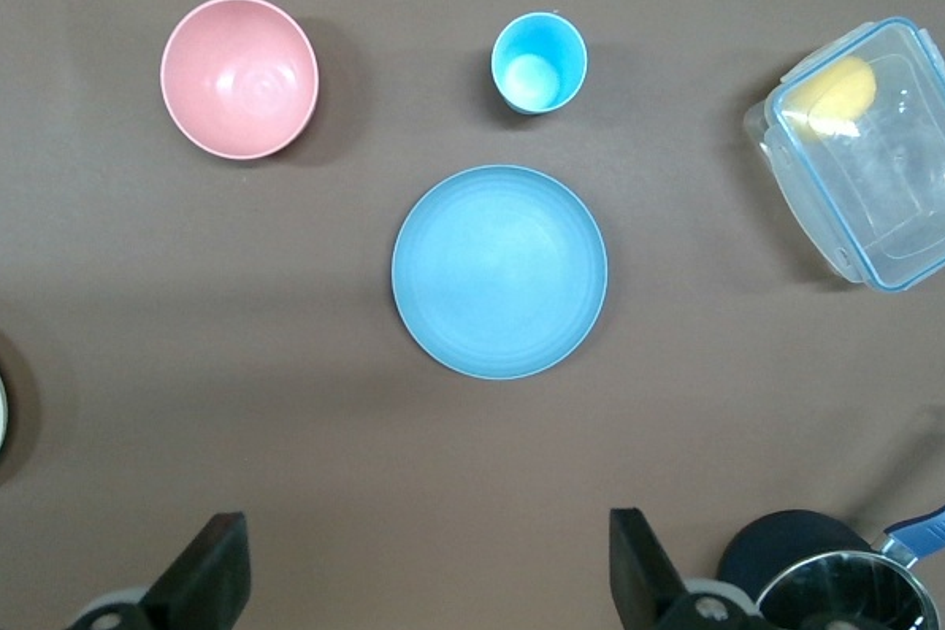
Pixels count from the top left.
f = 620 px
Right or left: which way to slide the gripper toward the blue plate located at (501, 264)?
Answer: Right, that's it.
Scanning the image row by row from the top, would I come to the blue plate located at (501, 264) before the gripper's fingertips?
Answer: Yes.
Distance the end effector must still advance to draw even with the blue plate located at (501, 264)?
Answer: 433 mm or so.
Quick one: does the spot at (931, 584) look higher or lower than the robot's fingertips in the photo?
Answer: In the photo, the spot at (931, 584) appears lower than the robot's fingertips.
